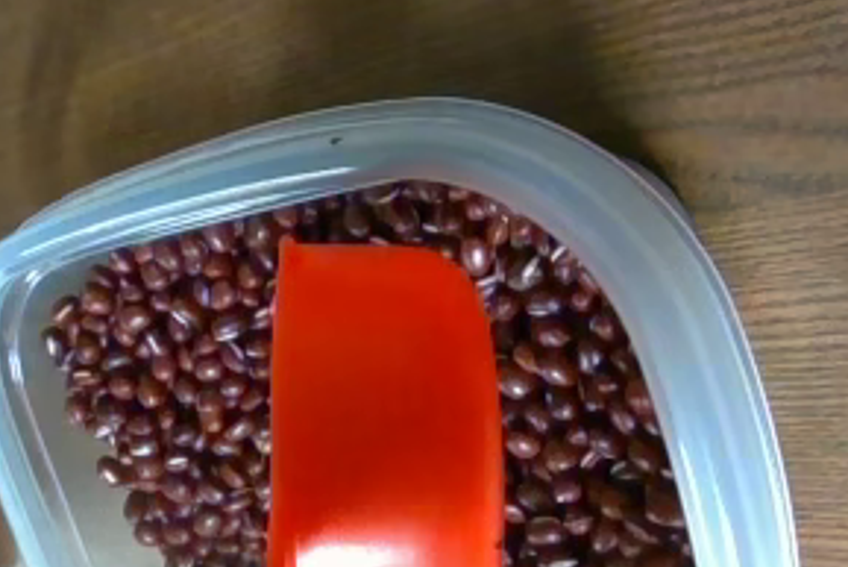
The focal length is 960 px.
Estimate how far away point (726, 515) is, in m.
0.12
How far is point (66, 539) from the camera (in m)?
0.22
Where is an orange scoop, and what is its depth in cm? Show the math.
Position in the image: (385, 380)
Edge pixels: (275, 444), (501, 451)
Apparent size = sqrt((501 - 275)^2 + (451 - 444)^2) = 226 px
Physical size: about 2.6 cm
Depth = focal length * physical size / apparent size = 960 * 2.6 / 226 = 11.0 cm
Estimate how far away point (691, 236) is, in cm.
12.4
